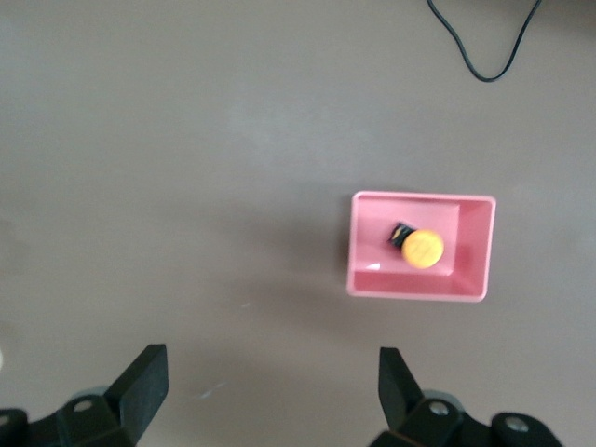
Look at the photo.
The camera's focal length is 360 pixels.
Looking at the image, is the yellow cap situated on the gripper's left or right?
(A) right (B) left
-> A
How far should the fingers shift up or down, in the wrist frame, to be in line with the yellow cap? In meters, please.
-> Up: 0.015 m.
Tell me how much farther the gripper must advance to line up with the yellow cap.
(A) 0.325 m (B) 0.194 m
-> B
